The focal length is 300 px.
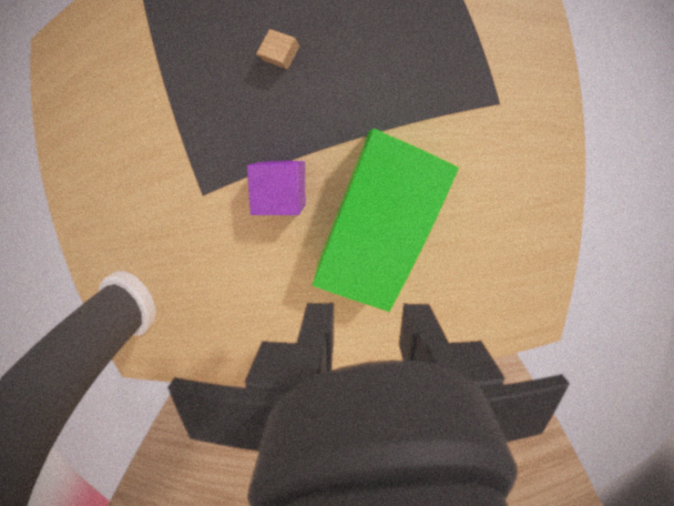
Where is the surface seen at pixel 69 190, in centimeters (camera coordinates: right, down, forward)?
(-35.7, -8.5, 28.2)

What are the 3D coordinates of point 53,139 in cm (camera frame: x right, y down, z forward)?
(-38.3, -15.6, 25.6)

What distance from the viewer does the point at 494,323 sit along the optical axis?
1.068 feet

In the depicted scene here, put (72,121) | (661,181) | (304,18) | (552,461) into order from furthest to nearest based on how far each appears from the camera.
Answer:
(661,181) > (552,461) > (72,121) > (304,18)

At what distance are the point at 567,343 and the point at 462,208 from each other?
138.2cm

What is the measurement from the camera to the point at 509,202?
27.3cm

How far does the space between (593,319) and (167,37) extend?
5.718ft

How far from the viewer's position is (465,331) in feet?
1.08

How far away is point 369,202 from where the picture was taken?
22.7cm

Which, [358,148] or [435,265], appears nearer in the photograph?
[358,148]

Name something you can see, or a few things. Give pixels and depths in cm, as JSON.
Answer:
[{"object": "cube", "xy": [276, 188], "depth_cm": 23.6}, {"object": "box", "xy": [383, 221], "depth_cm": 23.2}, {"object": "block", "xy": [278, 49], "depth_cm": 20.9}]

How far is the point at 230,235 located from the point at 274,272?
61 millimetres

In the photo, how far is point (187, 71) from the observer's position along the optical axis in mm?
236

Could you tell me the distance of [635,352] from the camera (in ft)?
3.78

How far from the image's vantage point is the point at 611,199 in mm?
858

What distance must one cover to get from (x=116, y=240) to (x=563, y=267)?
1.821 ft

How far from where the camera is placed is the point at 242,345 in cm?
34.9

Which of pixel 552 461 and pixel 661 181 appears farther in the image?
pixel 661 181
